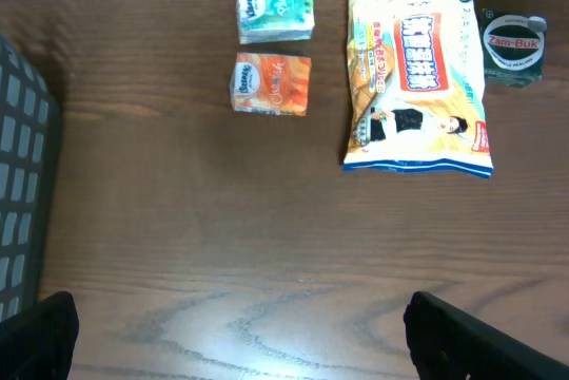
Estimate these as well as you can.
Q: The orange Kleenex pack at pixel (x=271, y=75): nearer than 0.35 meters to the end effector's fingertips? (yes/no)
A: Yes.
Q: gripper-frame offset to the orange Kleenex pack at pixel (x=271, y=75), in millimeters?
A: Right by 32 millimeters, up by 27 millimeters, forward by 269 millimeters.
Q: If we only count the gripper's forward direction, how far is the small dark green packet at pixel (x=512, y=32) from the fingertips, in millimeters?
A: 286 millimeters.
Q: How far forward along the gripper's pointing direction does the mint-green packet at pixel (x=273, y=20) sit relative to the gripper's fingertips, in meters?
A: 0.297 meters.
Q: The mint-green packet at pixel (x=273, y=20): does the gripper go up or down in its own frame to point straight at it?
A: Up.
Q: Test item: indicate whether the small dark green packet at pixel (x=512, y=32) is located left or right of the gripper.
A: Right.
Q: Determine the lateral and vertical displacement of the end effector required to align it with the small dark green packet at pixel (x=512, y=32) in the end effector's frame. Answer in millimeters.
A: Right by 261 millimeters, up by 65 millimeters.
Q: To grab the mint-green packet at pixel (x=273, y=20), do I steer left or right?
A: Right.
